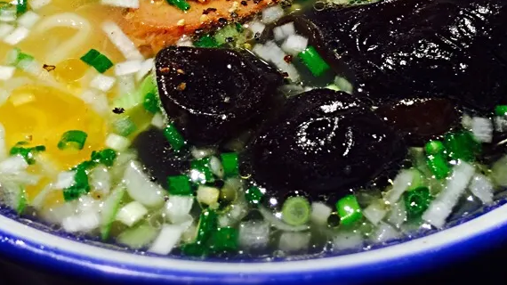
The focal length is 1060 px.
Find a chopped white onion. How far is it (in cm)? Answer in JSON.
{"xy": [449, 195], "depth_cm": 22.2}
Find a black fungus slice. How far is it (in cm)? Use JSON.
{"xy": [438, 44], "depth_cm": 23.2}
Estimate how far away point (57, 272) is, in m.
0.202
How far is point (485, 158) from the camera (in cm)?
22.8
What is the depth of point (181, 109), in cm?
22.8
